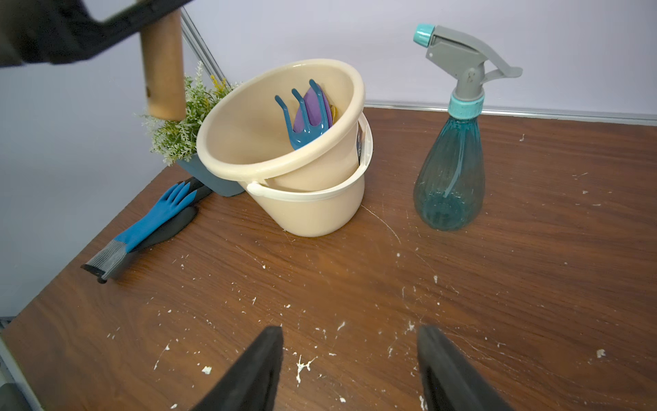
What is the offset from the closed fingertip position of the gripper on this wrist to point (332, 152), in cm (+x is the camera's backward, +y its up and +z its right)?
(-16.0, 10.6, -0.9)

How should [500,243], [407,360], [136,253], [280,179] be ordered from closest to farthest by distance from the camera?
[280,179] < [407,360] < [500,243] < [136,253]

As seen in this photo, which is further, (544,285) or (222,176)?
(544,285)

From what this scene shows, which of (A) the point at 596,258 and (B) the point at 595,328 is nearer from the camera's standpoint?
(B) the point at 595,328

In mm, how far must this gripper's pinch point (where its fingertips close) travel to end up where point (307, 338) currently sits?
243

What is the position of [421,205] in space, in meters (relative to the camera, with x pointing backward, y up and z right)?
(-0.324, 0.002, 0.115)

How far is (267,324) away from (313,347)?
0.078m

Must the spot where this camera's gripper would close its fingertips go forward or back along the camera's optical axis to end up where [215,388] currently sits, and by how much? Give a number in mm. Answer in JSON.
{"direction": "back", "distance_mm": 35}

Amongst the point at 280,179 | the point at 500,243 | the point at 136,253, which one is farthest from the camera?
the point at 136,253

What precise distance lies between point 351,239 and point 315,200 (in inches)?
4.91

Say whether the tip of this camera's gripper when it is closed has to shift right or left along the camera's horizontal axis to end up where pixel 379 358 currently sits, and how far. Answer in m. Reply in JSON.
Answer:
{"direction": "right", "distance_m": 0.047}

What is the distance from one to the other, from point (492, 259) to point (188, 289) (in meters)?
0.478

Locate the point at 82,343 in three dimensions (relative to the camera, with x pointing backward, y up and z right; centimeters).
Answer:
(-37.8, -20.9, -42.4)

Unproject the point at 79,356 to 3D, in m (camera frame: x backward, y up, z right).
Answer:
(-0.366, -0.221, -0.414)

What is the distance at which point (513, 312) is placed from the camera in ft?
0.898

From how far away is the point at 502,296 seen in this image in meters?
0.286

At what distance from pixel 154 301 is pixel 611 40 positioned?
0.818 meters

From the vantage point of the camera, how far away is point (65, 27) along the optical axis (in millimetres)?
113

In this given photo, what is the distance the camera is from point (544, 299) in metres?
0.275

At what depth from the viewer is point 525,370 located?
0.242 m

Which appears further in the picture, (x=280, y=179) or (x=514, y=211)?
(x=514, y=211)

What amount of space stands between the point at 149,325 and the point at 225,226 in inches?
7.28

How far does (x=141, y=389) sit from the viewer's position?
316mm

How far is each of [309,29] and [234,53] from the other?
10.49 inches

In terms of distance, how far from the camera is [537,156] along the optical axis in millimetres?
399

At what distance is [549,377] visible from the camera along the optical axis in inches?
9.25

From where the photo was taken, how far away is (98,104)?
51.7 cm
